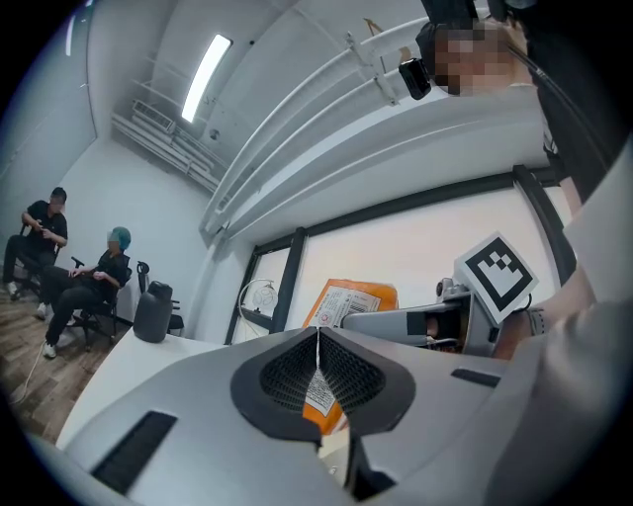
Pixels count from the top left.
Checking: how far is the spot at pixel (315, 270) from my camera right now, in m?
Roughly 1.182 m.
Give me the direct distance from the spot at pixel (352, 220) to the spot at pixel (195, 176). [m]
About 2.792 m, straight-line.
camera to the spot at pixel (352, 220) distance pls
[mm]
Close to 1080 mm.
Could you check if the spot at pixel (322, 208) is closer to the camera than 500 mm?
no
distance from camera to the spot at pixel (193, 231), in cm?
I'd say 220.5 cm.
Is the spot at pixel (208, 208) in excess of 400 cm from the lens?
no
